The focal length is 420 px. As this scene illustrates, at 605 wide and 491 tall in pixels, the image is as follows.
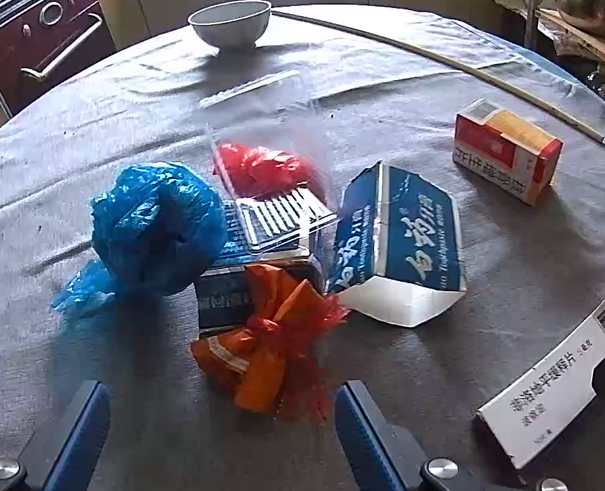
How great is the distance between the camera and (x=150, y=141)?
1.254 feet

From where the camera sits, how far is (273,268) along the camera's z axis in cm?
20.7

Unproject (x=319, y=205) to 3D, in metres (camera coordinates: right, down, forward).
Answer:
(0.010, -0.023, 0.234)

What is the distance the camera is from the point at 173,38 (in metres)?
0.619

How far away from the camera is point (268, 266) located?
208 mm

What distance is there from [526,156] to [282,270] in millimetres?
201

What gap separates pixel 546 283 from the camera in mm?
243

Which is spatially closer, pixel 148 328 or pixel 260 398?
pixel 260 398

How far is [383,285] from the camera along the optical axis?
20.4cm

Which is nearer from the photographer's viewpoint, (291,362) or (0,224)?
(291,362)

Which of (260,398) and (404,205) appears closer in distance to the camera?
(260,398)

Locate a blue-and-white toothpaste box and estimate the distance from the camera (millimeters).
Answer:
[399,243], 213 millimeters

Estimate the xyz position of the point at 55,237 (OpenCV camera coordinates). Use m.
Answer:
(-0.204, -0.010, 0.300)

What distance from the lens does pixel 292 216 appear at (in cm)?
23.0

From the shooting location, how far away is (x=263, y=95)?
1.395 feet

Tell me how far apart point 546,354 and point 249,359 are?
0.174 meters

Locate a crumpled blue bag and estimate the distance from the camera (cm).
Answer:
(153, 230), 18.0 cm

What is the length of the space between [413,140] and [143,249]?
0.262m

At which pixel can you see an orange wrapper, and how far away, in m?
(266,344), 0.193 m

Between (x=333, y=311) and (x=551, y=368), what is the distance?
0.126m
